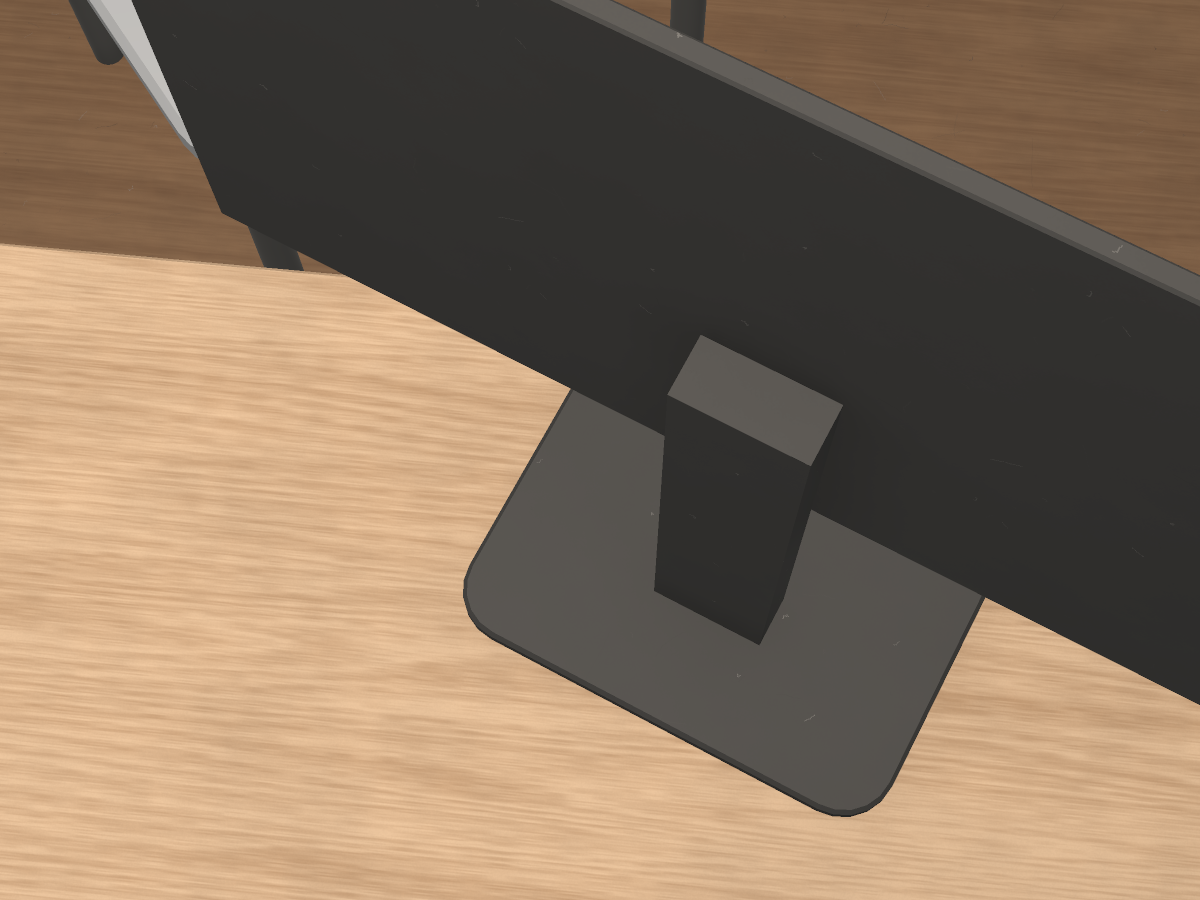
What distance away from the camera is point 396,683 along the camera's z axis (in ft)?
3.19

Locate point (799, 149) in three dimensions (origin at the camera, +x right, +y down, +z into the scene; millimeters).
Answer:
(54, -82, 571)

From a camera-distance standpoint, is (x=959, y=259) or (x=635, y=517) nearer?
(x=959, y=259)

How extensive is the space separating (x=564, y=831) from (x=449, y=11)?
46.0 centimetres

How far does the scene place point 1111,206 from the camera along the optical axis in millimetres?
1887

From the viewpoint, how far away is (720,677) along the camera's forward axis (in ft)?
3.16

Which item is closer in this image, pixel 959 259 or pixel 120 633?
pixel 959 259

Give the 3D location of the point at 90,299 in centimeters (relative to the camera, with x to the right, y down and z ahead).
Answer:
(-25.2, -7.4, 103.6)

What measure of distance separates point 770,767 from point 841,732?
3.6cm

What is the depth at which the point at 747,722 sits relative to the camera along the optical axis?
3.139 ft

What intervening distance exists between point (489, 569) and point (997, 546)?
0.29m

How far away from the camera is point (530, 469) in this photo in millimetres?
996

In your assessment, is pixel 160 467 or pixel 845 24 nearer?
pixel 160 467

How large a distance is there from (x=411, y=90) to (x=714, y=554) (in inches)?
10.93

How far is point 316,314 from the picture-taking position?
3.387ft

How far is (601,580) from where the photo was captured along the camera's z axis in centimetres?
97.8

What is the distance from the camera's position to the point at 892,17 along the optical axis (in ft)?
6.39
